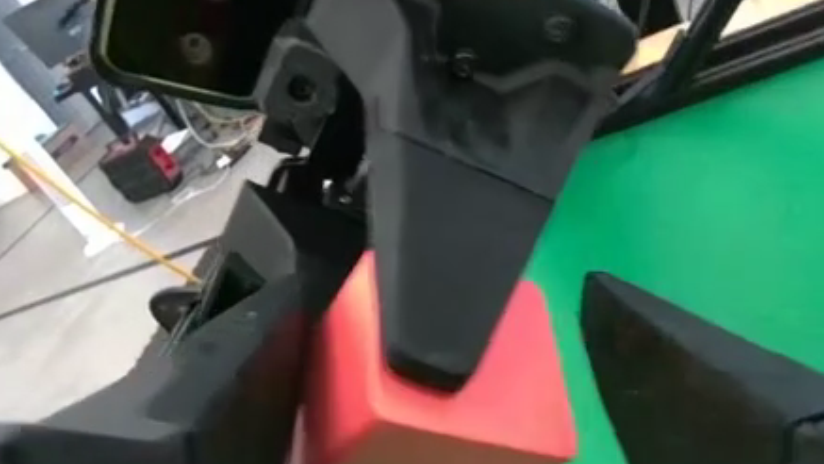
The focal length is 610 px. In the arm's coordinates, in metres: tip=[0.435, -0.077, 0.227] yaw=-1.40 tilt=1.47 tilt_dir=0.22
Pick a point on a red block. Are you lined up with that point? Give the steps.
Red block: pixel (417, 455)
Where the gripper would land if lowered vertically: below the image
Gap right in the image ≈ -0.003 m
Gap up in the image ≈ -0.037 m, after correcting for the viewing angle (in raw pixels, the point is above the landing spot)
Image right, in the arm's axes = (cos(yaw), sin(yaw)) = (cos(-1.40), sin(-1.40)) = (0.170, -0.985)
Image up, in the arm's axes = (-sin(yaw), cos(yaw)) = (0.985, 0.170)
Move = gap right × image right + gap up × image up = -0.003 × (0.170, -0.985) + (-0.037) × (0.985, 0.170) = (-0.037, -0.003) m
Goal = tip + move = (0.435, -0.077) + (-0.037, -0.003) = (0.398, -0.080) m
Length of the move = √((-0.037)² + (-0.003)²) = 0.037 m
Lined up (within 0.02 m)? 0.037 ≥ 0.02, so no
